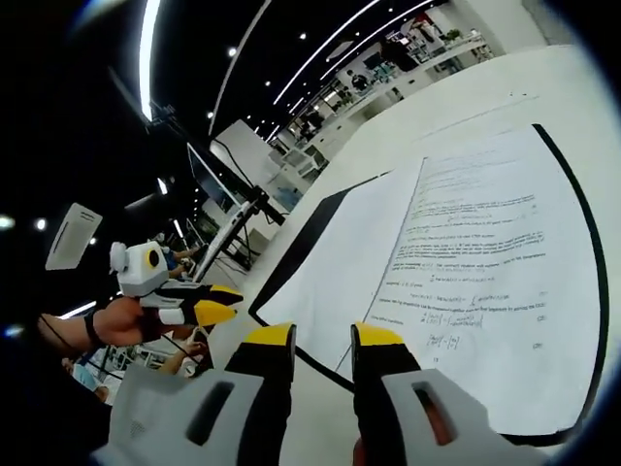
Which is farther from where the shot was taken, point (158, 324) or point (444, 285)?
point (158, 324)

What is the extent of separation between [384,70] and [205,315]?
591.0 cm

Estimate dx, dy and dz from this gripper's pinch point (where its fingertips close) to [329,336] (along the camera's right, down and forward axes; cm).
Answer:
(0.6, 3.1, 5.1)

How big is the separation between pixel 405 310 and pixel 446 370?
2.37 inches

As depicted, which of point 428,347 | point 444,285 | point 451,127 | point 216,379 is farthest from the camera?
point 451,127

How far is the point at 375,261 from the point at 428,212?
0.251 ft

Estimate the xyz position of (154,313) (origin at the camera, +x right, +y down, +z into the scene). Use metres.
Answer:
(-0.208, 0.096, 0.186)

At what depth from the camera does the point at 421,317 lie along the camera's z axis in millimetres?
122

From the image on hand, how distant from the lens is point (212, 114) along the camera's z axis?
10.231ft

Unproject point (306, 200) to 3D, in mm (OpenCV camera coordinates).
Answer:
(-39, -117, 644)

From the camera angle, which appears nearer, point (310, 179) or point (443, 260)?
point (443, 260)

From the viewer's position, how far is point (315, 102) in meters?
4.735

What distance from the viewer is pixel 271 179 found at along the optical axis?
4.114 metres

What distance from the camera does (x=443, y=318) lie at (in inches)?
4.25

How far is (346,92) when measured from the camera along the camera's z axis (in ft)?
14.513

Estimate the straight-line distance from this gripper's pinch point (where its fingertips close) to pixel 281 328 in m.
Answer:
0.039

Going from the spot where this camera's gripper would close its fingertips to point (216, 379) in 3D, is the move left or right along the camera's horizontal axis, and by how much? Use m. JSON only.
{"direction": "left", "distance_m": 0.038}

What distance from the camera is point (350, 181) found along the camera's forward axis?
0.460m

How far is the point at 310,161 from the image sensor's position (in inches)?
120.66

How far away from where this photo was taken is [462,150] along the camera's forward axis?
20.1 cm

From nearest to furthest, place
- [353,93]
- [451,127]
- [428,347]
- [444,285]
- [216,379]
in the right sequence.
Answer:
[216,379] < [428,347] < [444,285] < [451,127] < [353,93]

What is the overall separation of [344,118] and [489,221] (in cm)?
270.9

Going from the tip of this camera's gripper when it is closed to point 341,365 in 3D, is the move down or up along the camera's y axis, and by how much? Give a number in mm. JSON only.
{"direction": "down", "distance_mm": 41}

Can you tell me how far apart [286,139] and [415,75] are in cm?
413.7

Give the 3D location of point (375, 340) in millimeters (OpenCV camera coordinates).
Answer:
(27, 49, 87)

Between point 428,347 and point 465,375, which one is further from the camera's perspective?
point 428,347
